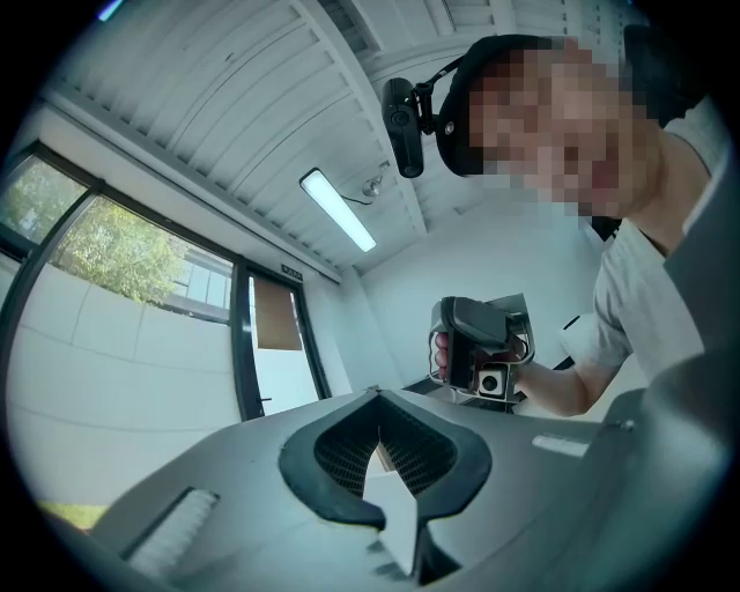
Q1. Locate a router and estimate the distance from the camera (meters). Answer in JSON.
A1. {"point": null, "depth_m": null}

Q2. What's the as-the-crow-flies distance from the strip light at pixel <341, 212> to the point at <463, 276>? [meters] Answer in JSON.
A2. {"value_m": 1.72}

